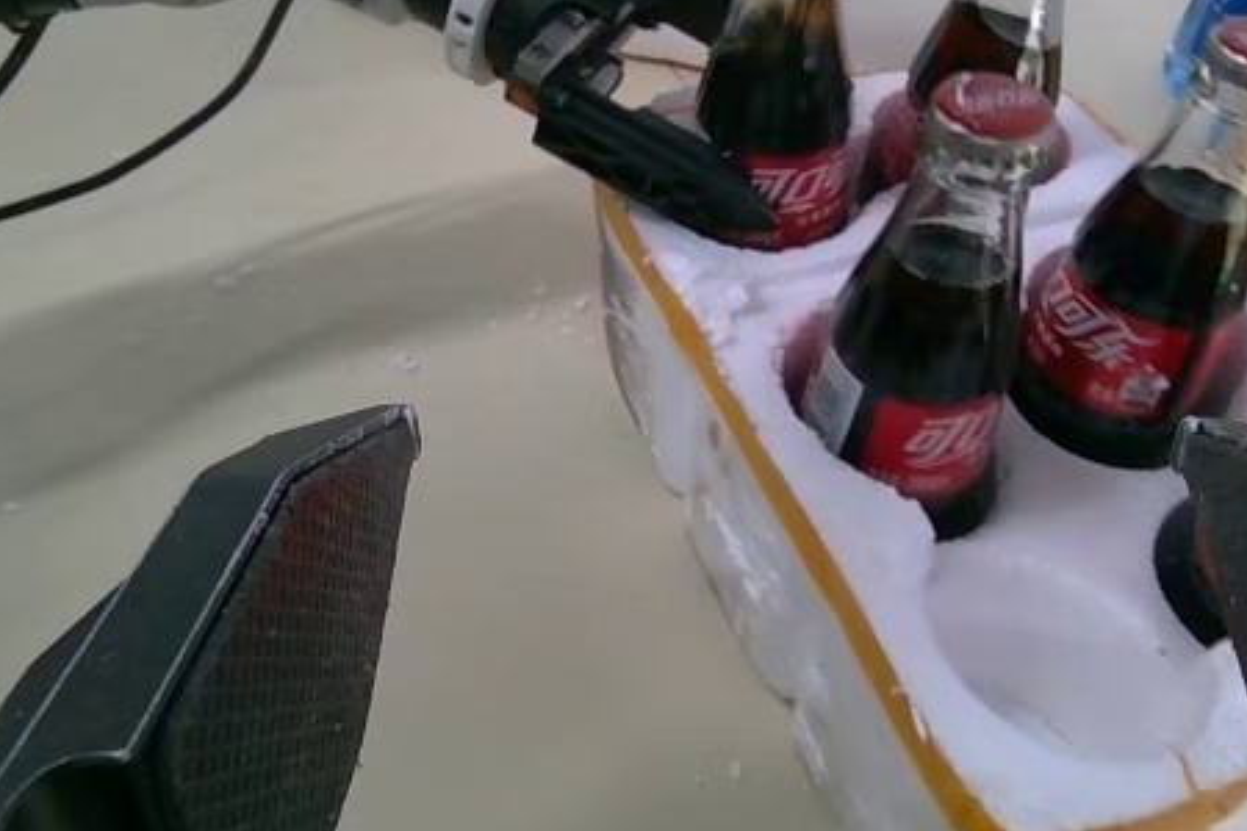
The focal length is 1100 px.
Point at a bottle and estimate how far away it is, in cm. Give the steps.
Pixel: (774, 56)
Edge pixels: (710, 56), (843, 54)
Span in the image = √((843 - 710)² + (56 - 54)²) = 133 px
Actual span ≈ 3.7 cm
Distance = focal length · actual span / span in the image = 1100 · 3.7 / 133 = 30.6 cm
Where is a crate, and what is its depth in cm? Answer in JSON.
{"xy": [871, 560], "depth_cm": 25.6}
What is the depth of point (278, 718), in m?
0.070
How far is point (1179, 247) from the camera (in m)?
0.275
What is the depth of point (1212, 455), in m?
0.096
